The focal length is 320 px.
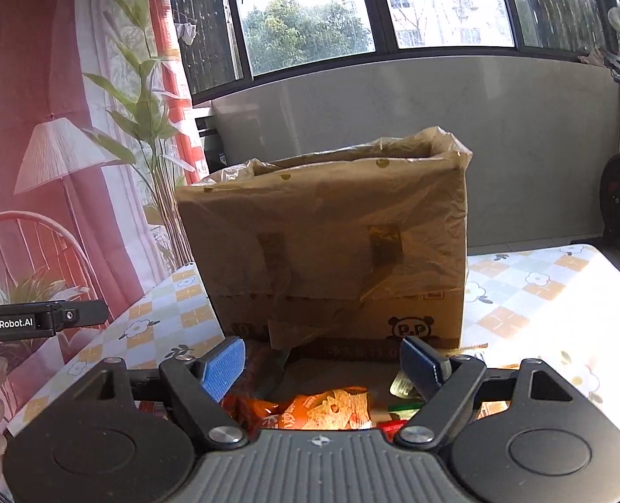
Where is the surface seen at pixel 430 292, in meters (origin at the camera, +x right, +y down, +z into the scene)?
(0.113, 0.038, 0.293)

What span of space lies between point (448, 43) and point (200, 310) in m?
1.642

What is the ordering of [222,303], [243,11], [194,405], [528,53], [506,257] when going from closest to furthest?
1. [194,405]
2. [222,303]
3. [506,257]
4. [528,53]
5. [243,11]

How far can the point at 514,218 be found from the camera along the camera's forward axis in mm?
1458

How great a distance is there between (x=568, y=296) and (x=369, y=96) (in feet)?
4.209

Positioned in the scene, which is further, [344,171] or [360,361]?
[360,361]

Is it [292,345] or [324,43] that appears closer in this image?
[292,345]

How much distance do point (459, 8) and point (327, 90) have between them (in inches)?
34.16

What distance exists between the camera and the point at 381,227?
278mm

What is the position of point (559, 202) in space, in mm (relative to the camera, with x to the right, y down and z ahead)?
(1326, -274, 1355)

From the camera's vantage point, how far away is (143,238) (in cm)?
71.2

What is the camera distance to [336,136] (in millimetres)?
1474

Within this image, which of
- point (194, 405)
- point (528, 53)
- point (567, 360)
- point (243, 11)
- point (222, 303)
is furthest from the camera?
point (243, 11)

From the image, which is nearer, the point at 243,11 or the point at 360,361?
the point at 360,361

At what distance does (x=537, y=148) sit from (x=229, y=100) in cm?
157.1

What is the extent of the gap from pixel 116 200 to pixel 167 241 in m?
0.192

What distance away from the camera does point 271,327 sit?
330 mm

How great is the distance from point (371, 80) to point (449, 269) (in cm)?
133.7

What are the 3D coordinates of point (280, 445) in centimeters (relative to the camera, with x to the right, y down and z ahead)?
(-0.6, 3.6, 5.3)

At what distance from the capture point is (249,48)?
1479mm

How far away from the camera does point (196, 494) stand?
0.039 metres

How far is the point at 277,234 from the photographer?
313 mm

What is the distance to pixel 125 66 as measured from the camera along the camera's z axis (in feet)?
2.021
